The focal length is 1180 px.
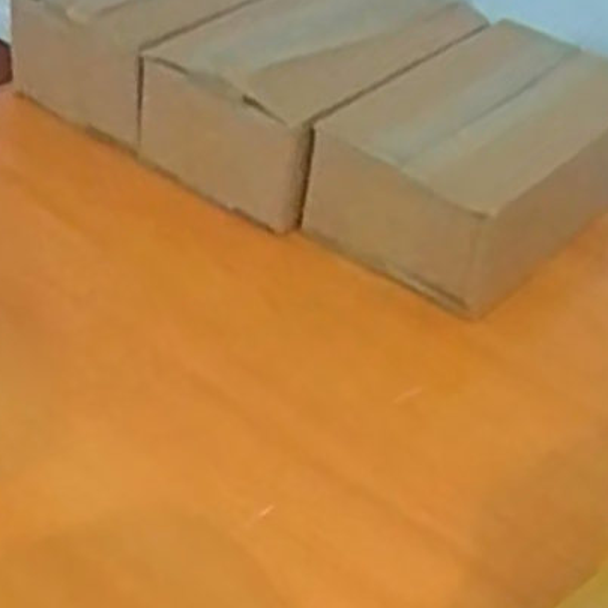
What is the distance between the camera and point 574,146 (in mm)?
661

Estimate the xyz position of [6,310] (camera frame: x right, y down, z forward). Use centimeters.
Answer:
(-15.3, 0.3, 60.2)

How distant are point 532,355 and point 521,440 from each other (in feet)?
0.254

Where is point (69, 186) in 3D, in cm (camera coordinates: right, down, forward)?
(-13.6, -6.8, 68.5)

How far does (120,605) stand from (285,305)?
0.645 feet

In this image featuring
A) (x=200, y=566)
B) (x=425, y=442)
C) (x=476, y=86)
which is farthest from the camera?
(x=476, y=86)

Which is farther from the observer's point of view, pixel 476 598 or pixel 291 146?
pixel 291 146

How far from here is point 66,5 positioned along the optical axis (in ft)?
2.420

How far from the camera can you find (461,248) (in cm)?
61.1

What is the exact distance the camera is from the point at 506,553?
517 millimetres

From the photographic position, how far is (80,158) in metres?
0.713

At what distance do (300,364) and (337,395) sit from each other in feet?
0.080

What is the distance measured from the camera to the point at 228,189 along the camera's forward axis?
26.35 inches

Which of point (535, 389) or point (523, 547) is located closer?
point (523, 547)

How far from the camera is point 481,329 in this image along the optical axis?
62.9 cm

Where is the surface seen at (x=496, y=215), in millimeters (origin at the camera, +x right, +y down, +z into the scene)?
(96, -44, 604)

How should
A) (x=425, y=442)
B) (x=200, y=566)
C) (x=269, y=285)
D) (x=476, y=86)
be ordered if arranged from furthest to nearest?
1. (x=476, y=86)
2. (x=269, y=285)
3. (x=425, y=442)
4. (x=200, y=566)

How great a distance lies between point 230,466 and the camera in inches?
20.52

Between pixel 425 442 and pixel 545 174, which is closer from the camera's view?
pixel 425 442

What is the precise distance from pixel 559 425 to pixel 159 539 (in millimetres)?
203

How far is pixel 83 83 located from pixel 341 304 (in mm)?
230

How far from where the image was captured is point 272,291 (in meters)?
0.617

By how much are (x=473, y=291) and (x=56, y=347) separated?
219 mm
